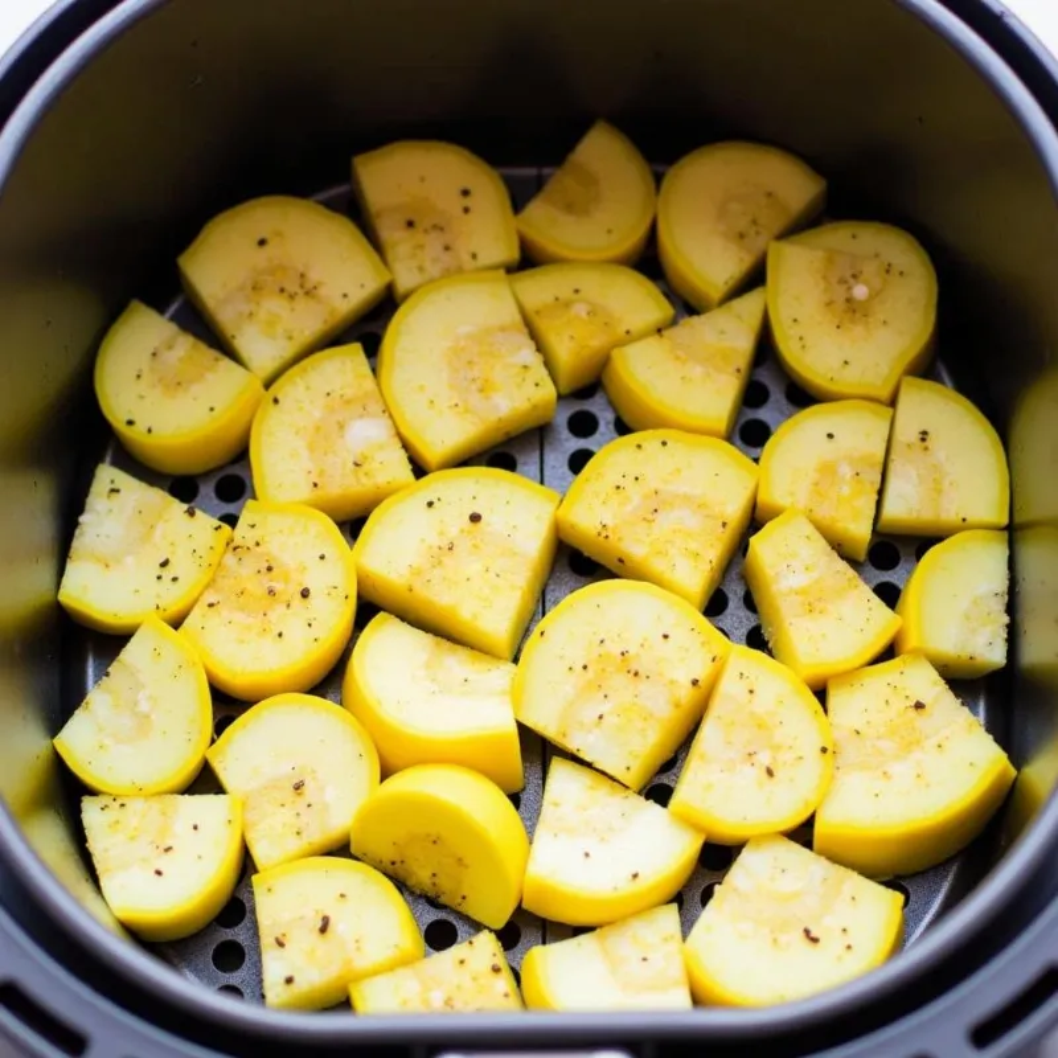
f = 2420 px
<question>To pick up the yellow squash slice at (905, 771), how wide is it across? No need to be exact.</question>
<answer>Approximately 5 cm.</answer>
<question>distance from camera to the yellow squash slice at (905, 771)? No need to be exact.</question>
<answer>Approximately 52 cm.</answer>
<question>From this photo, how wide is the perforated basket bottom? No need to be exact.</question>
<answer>Looks like 20 cm.</answer>
